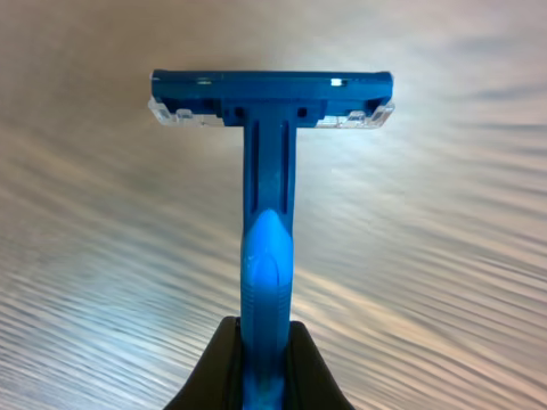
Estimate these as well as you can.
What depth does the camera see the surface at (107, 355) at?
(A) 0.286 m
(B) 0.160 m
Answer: B
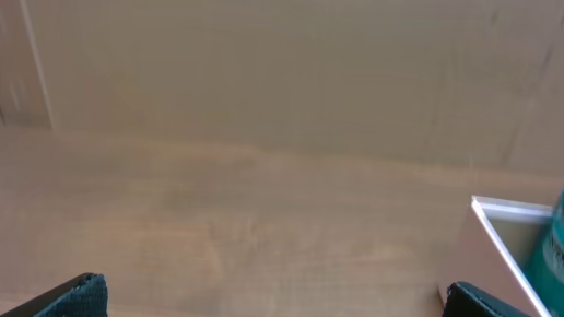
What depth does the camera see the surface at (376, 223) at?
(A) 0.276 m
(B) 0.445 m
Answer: B
